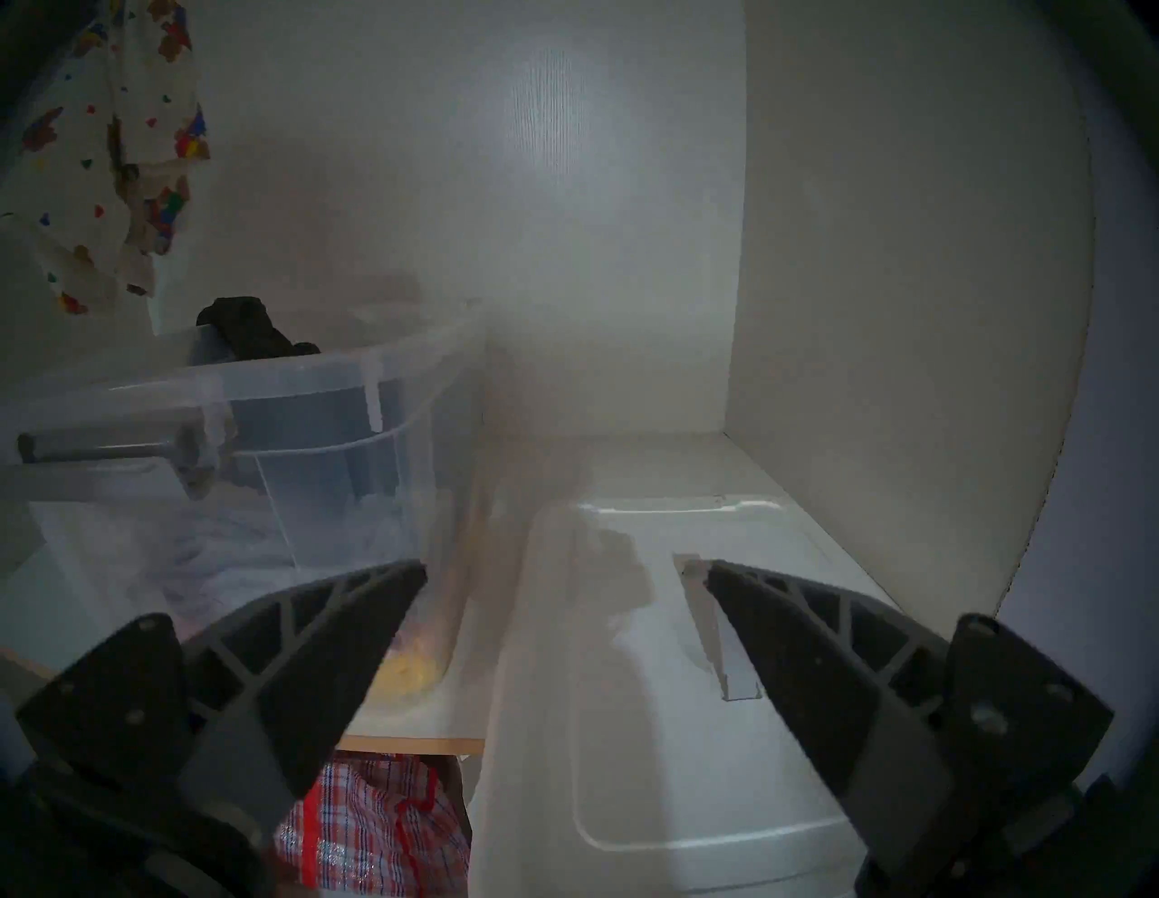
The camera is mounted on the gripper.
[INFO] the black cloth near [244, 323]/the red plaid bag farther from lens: the red plaid bag
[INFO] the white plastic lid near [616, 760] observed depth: 22.1 centimeters
